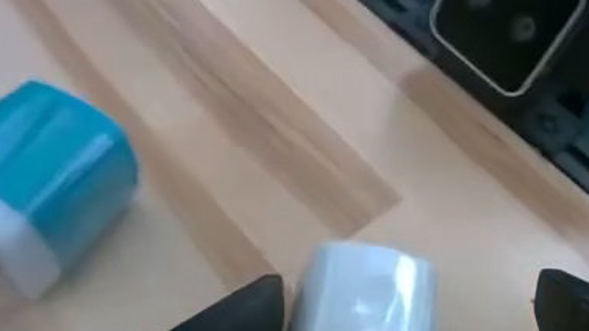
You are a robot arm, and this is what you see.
**For this image, is the spot at pixel (189, 284) less than 0.09 m away from the camera? Yes or no?**
No

**Give the depth of the spot at pixel (327, 194) relative to the camera. Give it in m.**
Approx. 0.144 m

**Distance of the spot at pixel (356, 64) from the lens? Give it in m.**
Approx. 0.180 m

**How far does the spot at pixel (96, 222) sit from the spot at pixel (327, 194)? Give it in m.**
Approx. 0.059 m

**The spot at pixel (96, 222) or the spot at pixel (305, 108), farther from camera?**
The spot at pixel (305, 108)

**Estimate the camera's range to the spot at pixel (316, 88). Give it in m.**
Approx. 0.171 m

**Is the spot at pixel (406, 116) more than 0.07 m from where the picture was taken? Yes or no?**
Yes

**how far away is the spot at pixel (316, 88) from the spot at pixel (406, 116)
Give it in m.**
Approx. 0.031 m

